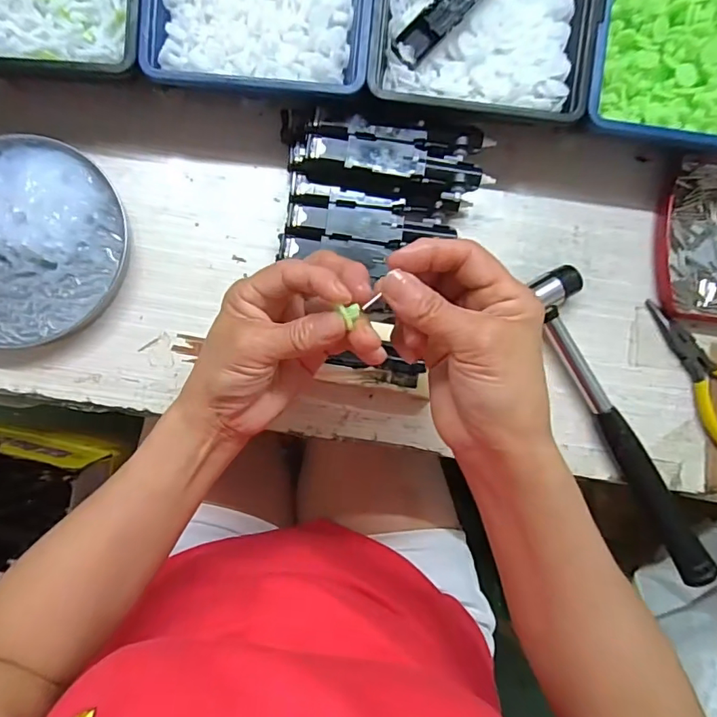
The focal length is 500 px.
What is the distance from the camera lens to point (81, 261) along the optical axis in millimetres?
340

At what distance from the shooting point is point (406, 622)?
0.362 meters

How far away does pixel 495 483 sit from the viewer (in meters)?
0.253

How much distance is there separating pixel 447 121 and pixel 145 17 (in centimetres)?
20.6

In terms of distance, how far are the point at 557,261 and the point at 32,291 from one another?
377mm

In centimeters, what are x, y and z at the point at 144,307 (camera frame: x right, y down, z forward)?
(-15.3, -3.7, 34.6)

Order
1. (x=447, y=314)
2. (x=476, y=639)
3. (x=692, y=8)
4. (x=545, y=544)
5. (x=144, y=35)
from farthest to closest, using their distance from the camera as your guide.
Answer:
(x=476, y=639) → (x=692, y=8) → (x=144, y=35) → (x=545, y=544) → (x=447, y=314)

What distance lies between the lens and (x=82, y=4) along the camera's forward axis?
0.319 meters

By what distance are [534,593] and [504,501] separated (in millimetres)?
60

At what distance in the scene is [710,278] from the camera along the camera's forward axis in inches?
15.71

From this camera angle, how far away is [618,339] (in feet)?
1.285

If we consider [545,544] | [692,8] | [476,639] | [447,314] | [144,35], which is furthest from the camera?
[476,639]

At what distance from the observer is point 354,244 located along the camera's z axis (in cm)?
34.8

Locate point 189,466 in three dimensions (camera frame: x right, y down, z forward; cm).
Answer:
(-9.5, 6.0, 27.3)

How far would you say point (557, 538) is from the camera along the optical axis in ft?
0.854

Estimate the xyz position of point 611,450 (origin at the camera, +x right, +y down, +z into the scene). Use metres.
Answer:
(0.175, 0.064, 0.372)

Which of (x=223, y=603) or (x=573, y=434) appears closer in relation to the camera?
(x=223, y=603)

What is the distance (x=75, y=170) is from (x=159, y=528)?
0.247 metres

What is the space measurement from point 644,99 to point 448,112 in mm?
144

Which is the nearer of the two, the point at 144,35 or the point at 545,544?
the point at 545,544

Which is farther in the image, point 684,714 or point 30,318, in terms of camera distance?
point 30,318

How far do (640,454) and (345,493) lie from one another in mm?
246

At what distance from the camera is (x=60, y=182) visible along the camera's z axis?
1.071 ft
